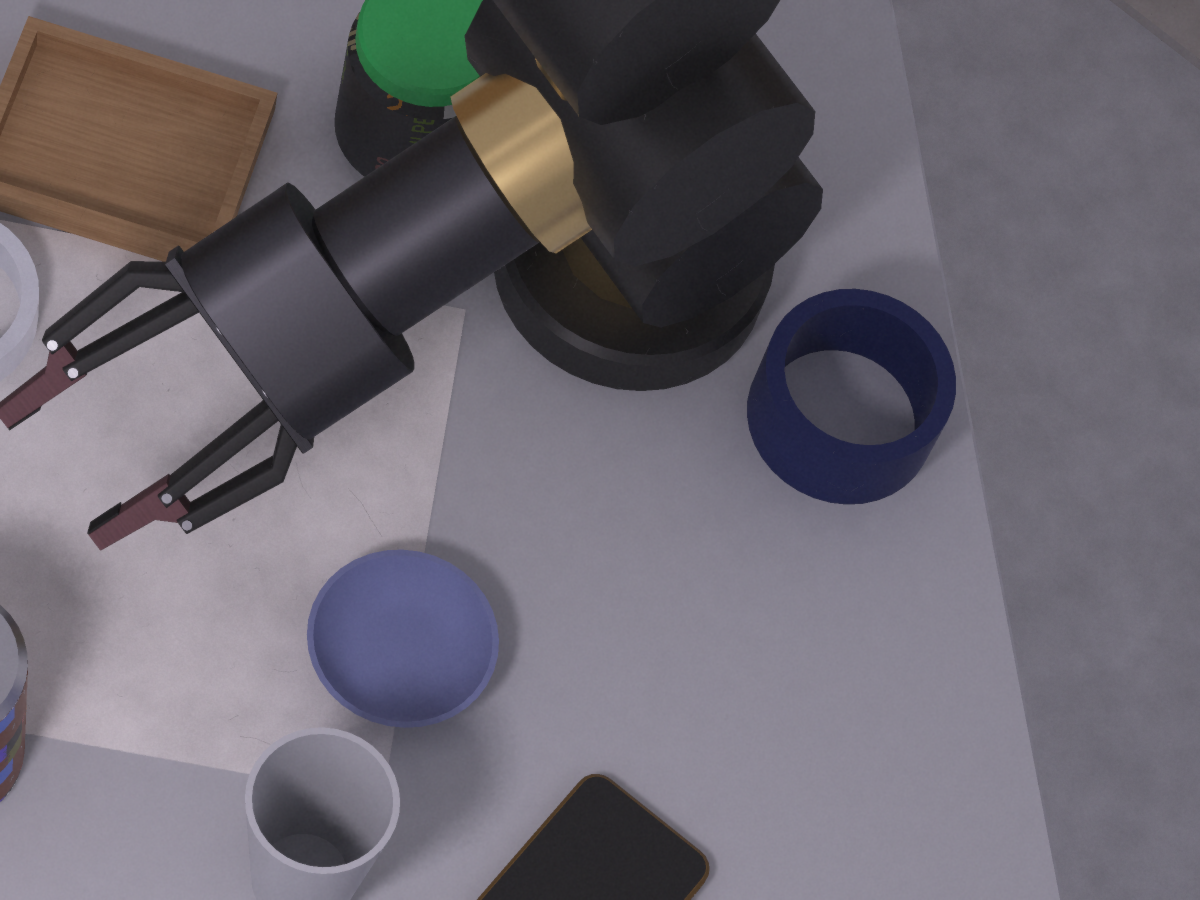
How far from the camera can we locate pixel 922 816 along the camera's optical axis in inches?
66.73

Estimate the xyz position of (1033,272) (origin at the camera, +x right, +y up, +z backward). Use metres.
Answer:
(0.329, 0.135, -2.726)

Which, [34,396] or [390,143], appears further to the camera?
[390,143]

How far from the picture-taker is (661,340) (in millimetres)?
1745

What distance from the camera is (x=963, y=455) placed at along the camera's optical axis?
178.3 centimetres

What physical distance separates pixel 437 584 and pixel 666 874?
175 mm

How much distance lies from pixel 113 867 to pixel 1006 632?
1.463 feet

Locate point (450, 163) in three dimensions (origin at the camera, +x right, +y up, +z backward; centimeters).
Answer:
(-6.3, 12.1, -151.5)

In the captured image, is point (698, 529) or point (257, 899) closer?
point (257, 899)

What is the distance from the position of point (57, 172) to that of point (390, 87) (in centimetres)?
17.8

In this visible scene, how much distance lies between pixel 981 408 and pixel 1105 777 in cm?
29.8

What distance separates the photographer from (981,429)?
2.660 metres

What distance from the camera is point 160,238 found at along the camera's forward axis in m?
1.746

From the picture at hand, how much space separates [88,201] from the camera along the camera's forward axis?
176.3 cm

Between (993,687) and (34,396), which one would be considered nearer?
(34,396)

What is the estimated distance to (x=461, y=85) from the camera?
171.7 cm

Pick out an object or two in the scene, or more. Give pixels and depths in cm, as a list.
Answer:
- tray (124, 141): 178.1 cm

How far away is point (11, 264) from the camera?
172.7cm
